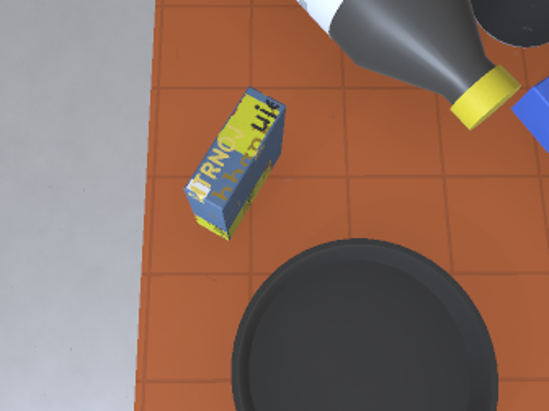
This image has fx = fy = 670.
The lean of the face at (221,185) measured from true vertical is 90 degrees.
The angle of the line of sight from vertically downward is 13 degrees.
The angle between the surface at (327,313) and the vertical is 90 degrees.
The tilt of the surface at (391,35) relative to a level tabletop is 54 degrees.
